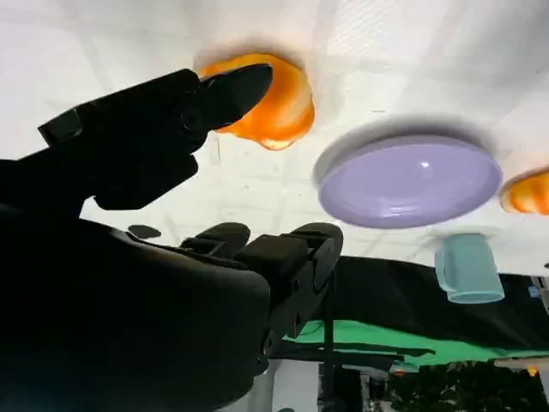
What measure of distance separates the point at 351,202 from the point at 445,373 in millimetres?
3395

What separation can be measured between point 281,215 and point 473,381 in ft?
11.10

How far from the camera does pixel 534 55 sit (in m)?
0.25

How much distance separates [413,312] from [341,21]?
87.9cm

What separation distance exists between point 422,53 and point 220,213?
0.35 metres

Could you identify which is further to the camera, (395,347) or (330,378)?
(395,347)

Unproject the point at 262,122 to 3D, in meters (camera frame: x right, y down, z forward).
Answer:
(-0.010, -0.071, 0.273)

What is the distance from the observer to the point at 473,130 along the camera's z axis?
0.32m

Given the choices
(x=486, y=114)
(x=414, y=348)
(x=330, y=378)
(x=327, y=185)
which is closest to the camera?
(x=486, y=114)

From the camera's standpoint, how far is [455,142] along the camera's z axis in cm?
30.9

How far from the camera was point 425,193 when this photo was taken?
421 mm

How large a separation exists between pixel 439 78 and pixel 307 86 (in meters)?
0.11

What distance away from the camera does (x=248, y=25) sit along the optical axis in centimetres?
23.8

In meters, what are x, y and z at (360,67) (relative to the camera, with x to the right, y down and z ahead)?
(0.068, -0.112, 0.264)

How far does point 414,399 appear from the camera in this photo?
122.81 inches

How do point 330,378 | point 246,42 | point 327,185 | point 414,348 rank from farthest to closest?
point 414,348
point 330,378
point 327,185
point 246,42

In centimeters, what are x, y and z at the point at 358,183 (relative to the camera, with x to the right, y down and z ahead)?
(10.0, -3.2, 40.6)

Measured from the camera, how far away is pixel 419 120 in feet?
1.02

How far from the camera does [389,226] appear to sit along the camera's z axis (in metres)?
0.46

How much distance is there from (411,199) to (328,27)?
27.0 centimetres

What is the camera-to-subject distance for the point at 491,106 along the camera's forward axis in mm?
291

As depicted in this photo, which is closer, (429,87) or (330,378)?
(429,87)
